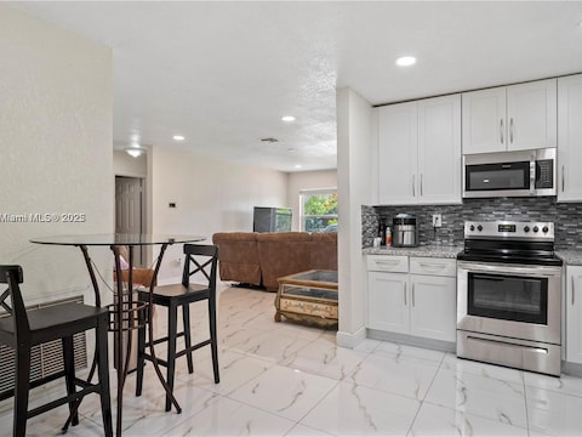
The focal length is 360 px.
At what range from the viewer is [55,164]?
2323 millimetres

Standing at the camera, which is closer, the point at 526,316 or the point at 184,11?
the point at 184,11

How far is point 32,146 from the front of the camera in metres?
2.22

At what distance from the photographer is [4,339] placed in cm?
169

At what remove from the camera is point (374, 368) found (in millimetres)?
2733

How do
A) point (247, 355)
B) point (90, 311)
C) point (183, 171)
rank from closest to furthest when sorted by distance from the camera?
point (90, 311)
point (247, 355)
point (183, 171)

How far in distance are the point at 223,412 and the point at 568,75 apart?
3525 millimetres

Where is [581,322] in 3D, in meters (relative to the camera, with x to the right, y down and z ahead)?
(2.09, 0.75, 2.40)

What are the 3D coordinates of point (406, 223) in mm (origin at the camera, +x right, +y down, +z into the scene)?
(1126, 53, 3362)

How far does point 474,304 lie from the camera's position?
2783mm

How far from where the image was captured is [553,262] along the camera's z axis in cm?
246

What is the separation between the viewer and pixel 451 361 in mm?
2816

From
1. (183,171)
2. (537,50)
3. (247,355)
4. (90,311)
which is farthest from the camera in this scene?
(183,171)

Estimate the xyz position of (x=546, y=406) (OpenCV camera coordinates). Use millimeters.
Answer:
(1603, 1175, 2113)

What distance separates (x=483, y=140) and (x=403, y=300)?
5.24 ft

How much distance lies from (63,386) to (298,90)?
9.47ft

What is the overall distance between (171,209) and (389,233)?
14.1 ft

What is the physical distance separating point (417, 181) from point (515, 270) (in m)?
1.17

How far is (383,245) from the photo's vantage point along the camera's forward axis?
12.0 feet

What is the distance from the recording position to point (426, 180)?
3308 millimetres

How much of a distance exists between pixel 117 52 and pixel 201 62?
22.8 inches

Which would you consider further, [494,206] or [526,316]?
[494,206]
